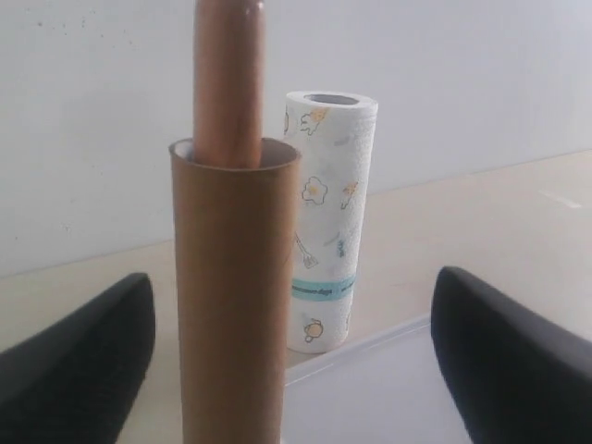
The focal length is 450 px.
Q: How far is the tube laterally from where the fingertips are, in inches? Roughly is fine.
A: left: 1 inch
Q: You're trying to reach the roll. Move left or right?
A: right
Q: In the direction the gripper is pointing, how far off is the roll, in inches? Roughly is fine.
A: 10 inches
